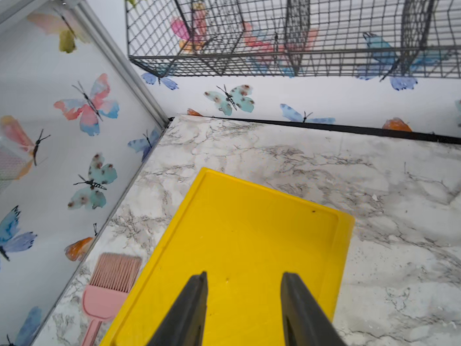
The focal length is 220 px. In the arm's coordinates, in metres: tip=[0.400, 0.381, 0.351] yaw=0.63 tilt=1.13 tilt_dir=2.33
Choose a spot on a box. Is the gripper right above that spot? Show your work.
Box: pixel (246, 226)
Going straight down, the gripper lands at: (296, 328)
Error right in the picture ≈ -0.023 m
Error up in the picture ≈ 0.071 m
Picture right, in the arm's axes = (cos(yaw), sin(yaw)) = (cos(0.63), sin(0.63)) = (0.808, 0.589)
Picture up, in the arm's axes = (-sin(yaw), cos(yaw)) = (-0.589, 0.808)
Move = error right * picture right + error up * picture up = -0.023 * (0.808, 0.589) + 0.071 * (-0.589, 0.808) = (-0.060, 0.044) m
Target = tip + move = (0.400, 0.381) + (-0.060, 0.044) = (0.340, 0.425) m
Length of the move = sqrt((-0.060)^2 + 0.044^2) = 0.074 m
Lined up (within 0.02 m)? 0.074 >= 0.02, so no
